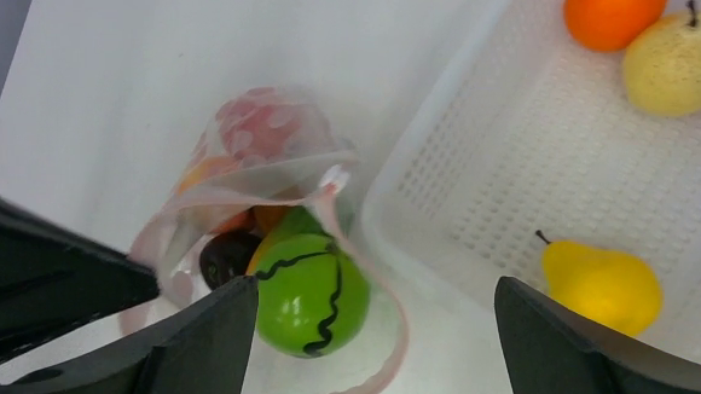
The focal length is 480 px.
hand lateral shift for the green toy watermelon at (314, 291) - Left 3.7 centimeters.
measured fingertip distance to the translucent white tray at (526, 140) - 32.0 centimeters.
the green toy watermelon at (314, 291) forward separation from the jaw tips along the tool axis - 7.5 centimeters.
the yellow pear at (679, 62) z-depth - 32.9 centimeters.
